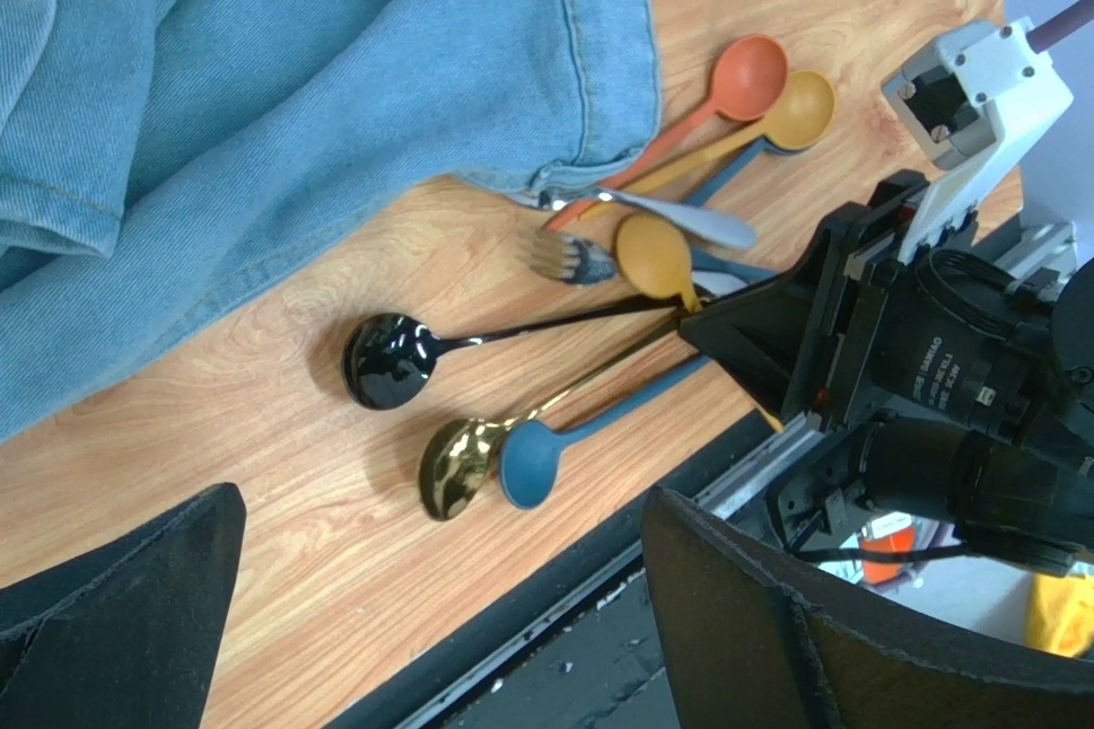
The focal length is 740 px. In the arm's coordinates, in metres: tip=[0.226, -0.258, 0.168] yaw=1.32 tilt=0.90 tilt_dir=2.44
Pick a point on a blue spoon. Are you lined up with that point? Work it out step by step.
Blue spoon: at (532, 447)
Where the gripper would land if lowered straight down: (246, 426)
Offset right in the picture: about 0.133 m
Offset up in the picture: about -0.015 m
Picture right, in the arm's axes = (cos(yaw), sin(yaw)) = (cos(1.32), sin(1.32)) = (0.248, 0.969)
Picture up, in the arm's axes = (-sin(yaw), cos(yaw)) = (-0.969, 0.248)
Move = offset right * picture right + offset up * picture up = 0.133 * (0.248, 0.969) + (-0.015) * (-0.969, 0.248) = (0.048, 0.125) m
Goal = tip + move = (0.226, -0.258) + (0.048, 0.125) = (0.274, -0.133) m
Length of the move = sqrt(0.048^2 + 0.125^2) = 0.134 m
Lined up (within 0.02 m)? 0.134 >= 0.02, so no
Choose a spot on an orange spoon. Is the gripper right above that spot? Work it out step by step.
Orange spoon: at (747, 75)
Where the gripper would land if lowered straight down: (246, 426)
Offset right in the picture: about 0.259 m
Offset up in the picture: about 0.177 m
Picture right, in the arm's axes = (cos(yaw), sin(yaw)) = (cos(1.32), sin(1.32)) = (0.248, 0.969)
Picture up, in the arm's axes = (-sin(yaw), cos(yaw)) = (-0.969, 0.248)
Move = offset right * picture right + offset up * picture up = 0.259 * (0.248, 0.969) + 0.177 * (-0.969, 0.248) = (-0.107, 0.295) m
Goal = tip + move = (0.226, -0.258) + (-0.107, 0.295) = (0.119, 0.037) m
Length of the move = sqrt((-0.107)^2 + 0.295^2) = 0.314 m
Lined up (within 0.02 m)? 0.314 >= 0.02, so no
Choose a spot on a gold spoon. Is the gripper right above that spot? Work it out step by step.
Gold spoon: at (457, 460)
Where the gripper would land if lowered straight down: (246, 426)
Offset right in the picture: about 0.089 m
Offset up in the picture: about -0.018 m
Picture right, in the arm's axes = (cos(yaw), sin(yaw)) = (cos(1.32), sin(1.32)) = (0.248, 0.969)
Picture up, in the arm's axes = (-sin(yaw), cos(yaw)) = (-0.969, 0.248)
Move = offset right * picture right + offset up * picture up = 0.089 * (0.248, 0.969) + (-0.018) * (-0.969, 0.248) = (0.040, 0.082) m
Goal = tip + move = (0.226, -0.258) + (0.040, 0.082) = (0.266, -0.176) m
Length of the move = sqrt(0.040^2 + 0.082^2) = 0.091 m
Lined up (within 0.02 m)? 0.091 >= 0.02, so no
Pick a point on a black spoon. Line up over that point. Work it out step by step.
Black spoon: at (392, 348)
Where the gripper would land if lowered straight down: (246, 426)
Offset right in the picture: about 0.052 m
Offset up in the picture: about 0.031 m
Picture right, in the arm's axes = (cos(yaw), sin(yaw)) = (cos(1.32), sin(1.32)) = (0.248, 0.969)
Picture up, in the arm's axes = (-sin(yaw), cos(yaw)) = (-0.969, 0.248)
Move = offset right * picture right + offset up * picture up = 0.052 * (0.248, 0.969) + 0.031 * (-0.969, 0.248) = (-0.017, 0.058) m
Goal = tip + move = (0.226, -0.258) + (-0.017, 0.058) = (0.209, -0.200) m
Length of the move = sqrt((-0.017)^2 + 0.058^2) = 0.060 m
Lined up already (within 0.02 m)? 0.060 >= 0.02, so no
